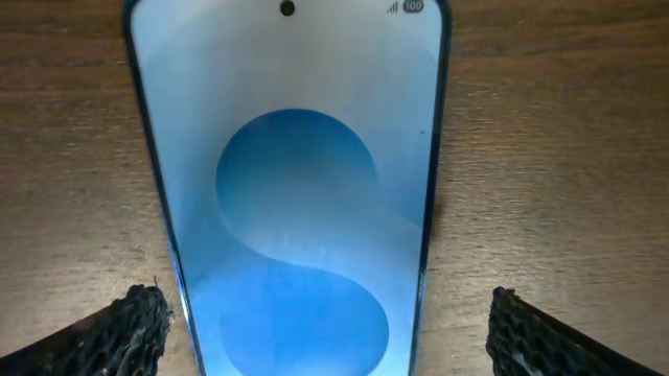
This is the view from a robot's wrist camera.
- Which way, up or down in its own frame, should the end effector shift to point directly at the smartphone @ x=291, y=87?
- Move up.
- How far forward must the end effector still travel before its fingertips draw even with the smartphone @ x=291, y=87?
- 15 mm more.
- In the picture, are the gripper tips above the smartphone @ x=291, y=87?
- No.
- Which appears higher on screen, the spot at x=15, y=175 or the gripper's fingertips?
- In the frame, the spot at x=15, y=175 appears higher than the gripper's fingertips.
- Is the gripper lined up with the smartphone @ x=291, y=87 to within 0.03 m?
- no
